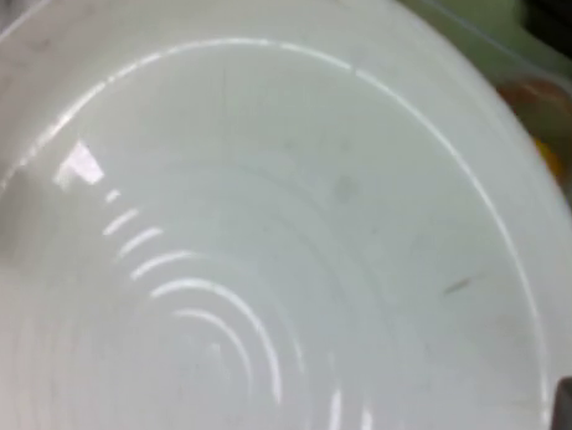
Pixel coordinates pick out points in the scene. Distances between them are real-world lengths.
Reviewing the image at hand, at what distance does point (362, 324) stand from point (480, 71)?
32.7 cm

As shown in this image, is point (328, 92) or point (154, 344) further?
point (154, 344)

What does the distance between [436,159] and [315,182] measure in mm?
32

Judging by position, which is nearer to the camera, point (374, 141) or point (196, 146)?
point (374, 141)

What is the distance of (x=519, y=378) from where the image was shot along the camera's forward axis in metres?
0.146

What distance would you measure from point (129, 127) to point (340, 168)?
0.214 ft

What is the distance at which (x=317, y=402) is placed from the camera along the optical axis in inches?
6.80

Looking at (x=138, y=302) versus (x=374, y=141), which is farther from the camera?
(x=138, y=302)

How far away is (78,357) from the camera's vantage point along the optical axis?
0.696ft

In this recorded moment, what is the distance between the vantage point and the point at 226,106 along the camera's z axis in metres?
0.191

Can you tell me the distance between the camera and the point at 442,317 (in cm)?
15.7

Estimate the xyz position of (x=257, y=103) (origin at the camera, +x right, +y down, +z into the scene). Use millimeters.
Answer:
(-7, -27, 186)

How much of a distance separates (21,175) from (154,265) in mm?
57

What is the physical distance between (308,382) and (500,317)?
0.161 ft

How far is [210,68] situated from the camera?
193 millimetres

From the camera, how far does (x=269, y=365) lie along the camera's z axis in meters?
0.179

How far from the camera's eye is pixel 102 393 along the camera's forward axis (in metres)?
0.205

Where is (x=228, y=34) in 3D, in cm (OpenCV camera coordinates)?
(-1.4, -4.5, 18.8)

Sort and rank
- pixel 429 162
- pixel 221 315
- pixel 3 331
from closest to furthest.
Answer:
pixel 429 162 → pixel 221 315 → pixel 3 331

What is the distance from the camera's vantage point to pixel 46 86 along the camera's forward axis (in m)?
0.214

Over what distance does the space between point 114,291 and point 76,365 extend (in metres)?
0.024

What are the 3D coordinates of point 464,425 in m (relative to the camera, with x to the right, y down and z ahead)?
(0.036, 0.043, 0.152)

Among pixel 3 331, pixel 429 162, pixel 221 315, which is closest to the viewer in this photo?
pixel 429 162
